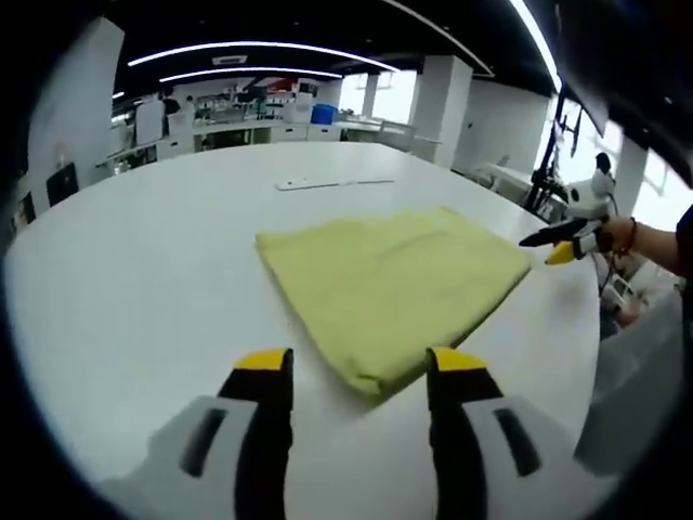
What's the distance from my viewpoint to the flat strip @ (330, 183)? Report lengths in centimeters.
47.7 cm, roughly.
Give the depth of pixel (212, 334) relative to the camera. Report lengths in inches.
About 6.0 in.
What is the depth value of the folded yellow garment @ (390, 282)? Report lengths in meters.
Looks like 0.236 m.
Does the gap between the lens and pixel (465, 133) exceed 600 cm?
No
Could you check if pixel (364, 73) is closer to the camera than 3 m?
No
